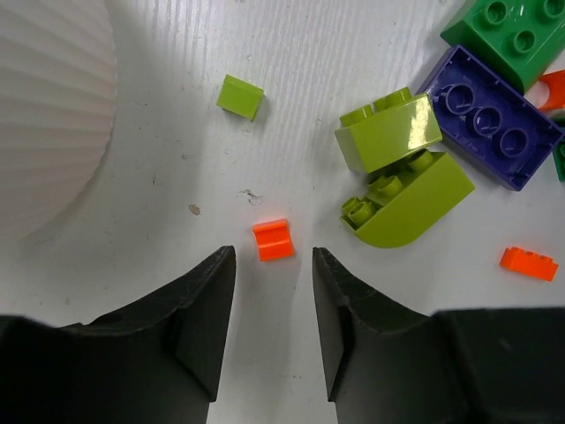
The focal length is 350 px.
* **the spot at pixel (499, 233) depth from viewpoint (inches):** 6.7
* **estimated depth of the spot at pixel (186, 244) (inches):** 6.5
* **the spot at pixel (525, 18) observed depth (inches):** 5.2
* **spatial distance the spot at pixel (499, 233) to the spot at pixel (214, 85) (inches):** 6.0
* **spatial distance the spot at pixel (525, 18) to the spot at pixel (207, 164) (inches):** 5.6
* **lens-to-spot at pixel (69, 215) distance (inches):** 6.3
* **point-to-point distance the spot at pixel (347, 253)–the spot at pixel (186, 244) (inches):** 3.1
